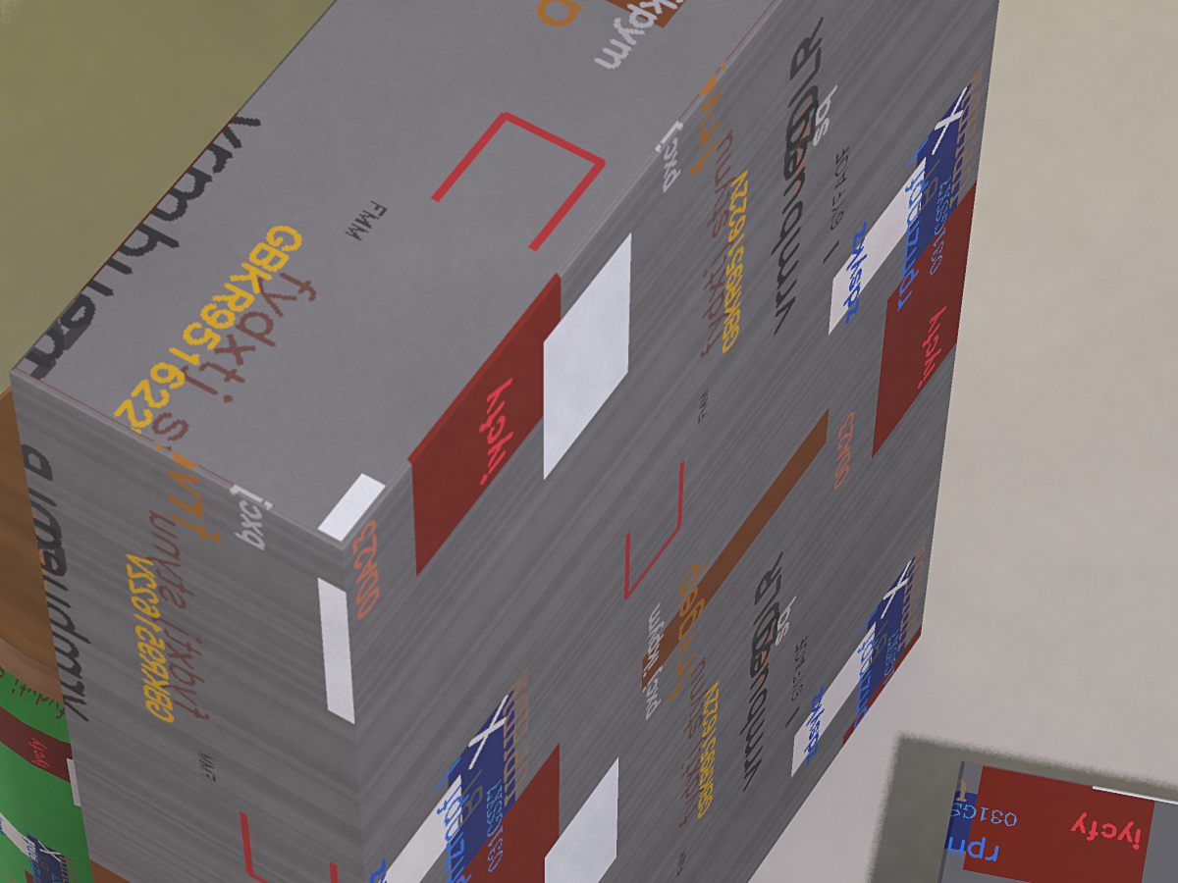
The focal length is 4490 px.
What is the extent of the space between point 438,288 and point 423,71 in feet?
0.13

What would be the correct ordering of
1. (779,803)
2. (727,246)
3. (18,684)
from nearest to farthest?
(727,246) → (18,684) → (779,803)

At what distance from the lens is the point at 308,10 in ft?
3.43

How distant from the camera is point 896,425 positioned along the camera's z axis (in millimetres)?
850

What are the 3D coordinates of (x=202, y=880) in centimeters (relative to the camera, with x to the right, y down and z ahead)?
(-6.3, 7.1, 72.8)

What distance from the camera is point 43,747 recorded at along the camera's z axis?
82.1 centimetres

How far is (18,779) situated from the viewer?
840 mm

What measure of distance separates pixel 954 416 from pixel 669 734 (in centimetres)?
19.2

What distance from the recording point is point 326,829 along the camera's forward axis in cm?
68.8

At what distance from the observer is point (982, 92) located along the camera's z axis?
0.80 meters

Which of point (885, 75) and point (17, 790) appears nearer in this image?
point (885, 75)

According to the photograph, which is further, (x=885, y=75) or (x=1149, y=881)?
(x=1149, y=881)

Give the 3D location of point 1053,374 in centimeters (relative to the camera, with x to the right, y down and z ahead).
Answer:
(10.2, -1.5, 98.7)

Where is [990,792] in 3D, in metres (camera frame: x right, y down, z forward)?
(0.078, 0.068, 0.868)

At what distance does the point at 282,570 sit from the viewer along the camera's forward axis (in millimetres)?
633

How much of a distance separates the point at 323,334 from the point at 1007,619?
0.34m

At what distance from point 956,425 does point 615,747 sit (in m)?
0.22

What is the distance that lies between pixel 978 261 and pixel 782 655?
179 millimetres

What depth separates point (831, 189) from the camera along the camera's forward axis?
2.442ft

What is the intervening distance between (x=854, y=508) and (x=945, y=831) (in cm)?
9.9

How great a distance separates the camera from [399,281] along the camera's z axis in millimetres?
645

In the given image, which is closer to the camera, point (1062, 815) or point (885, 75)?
point (885, 75)

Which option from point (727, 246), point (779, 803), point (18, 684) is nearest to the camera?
point (727, 246)
